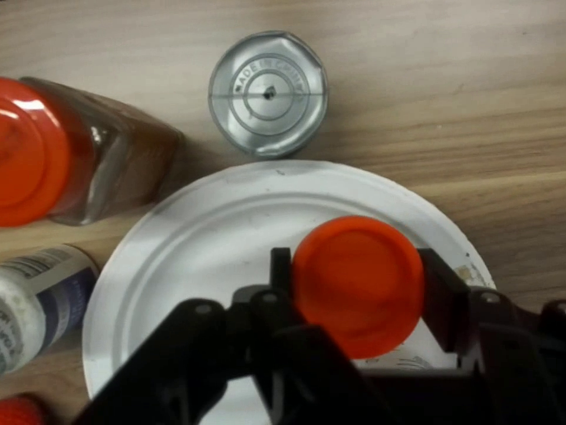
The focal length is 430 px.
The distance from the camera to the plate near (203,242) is 0.226 m.
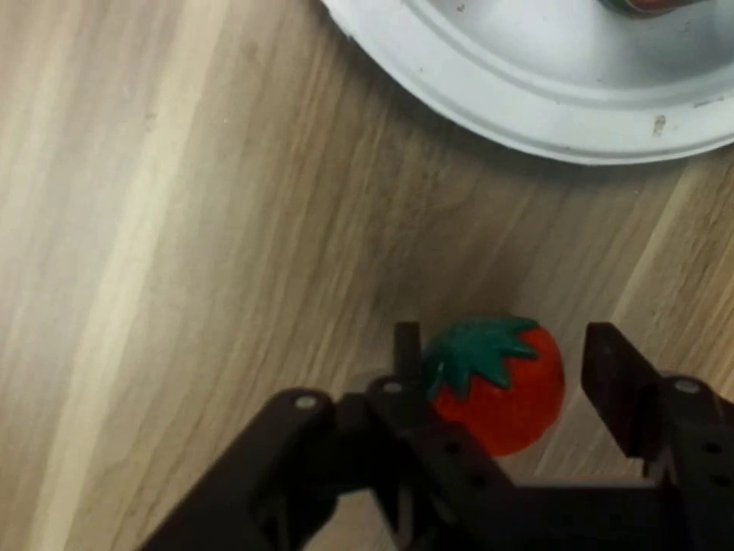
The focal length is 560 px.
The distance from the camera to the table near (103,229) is 0.170 m.
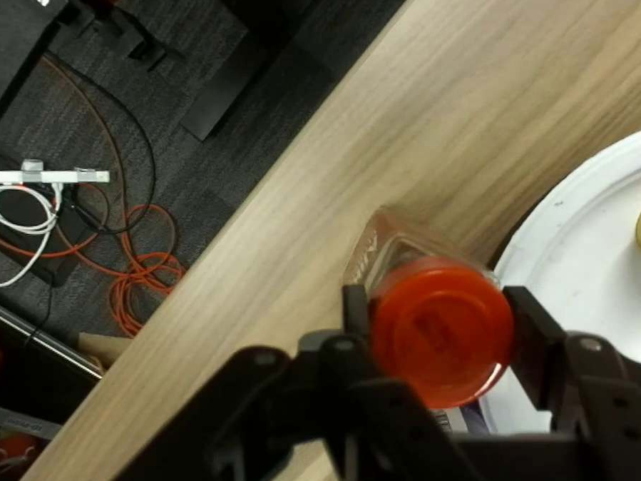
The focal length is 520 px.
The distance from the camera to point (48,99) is 1.330 m.
